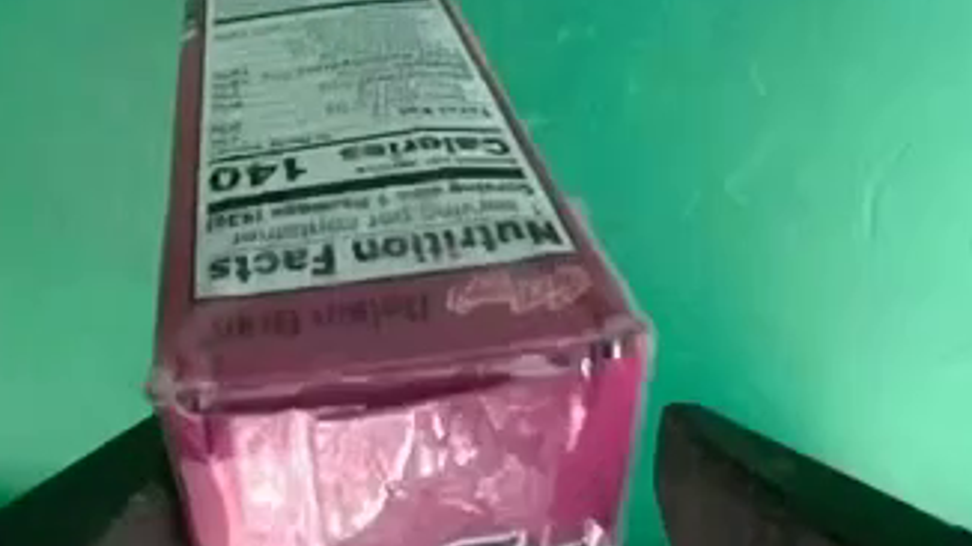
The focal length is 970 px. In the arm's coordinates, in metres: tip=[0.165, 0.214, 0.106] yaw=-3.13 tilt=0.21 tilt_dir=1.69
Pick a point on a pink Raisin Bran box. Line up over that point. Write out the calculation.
Pink Raisin Bran box: pixel (383, 359)
Where the gripper would land: (455, 458)
Offset right in the image: about -0.009 m
Offset up in the image: about 0.025 m
Image right, in the arm's axes = (cos(yaw), sin(yaw)) = (cos(-3.13), sin(-3.13)) = (-1.000, -0.012)
Image up, in the arm's axes = (-sin(yaw), cos(yaw)) = (0.012, -1.000)
Move = offset right * image right + offset up * image up = -0.009 * (-1.000, -0.012) + 0.025 * (0.012, -1.000) = (0.009, -0.025) m
New position = tip + move = (0.165, 0.214) + (0.009, -0.025) = (0.174, 0.189) m
Length of the move = sqrt(0.009^2 + (-0.025)^2) = 0.027 m
Lined up before moving (within 0.02 m)? 0.027 >= 0.02, so no
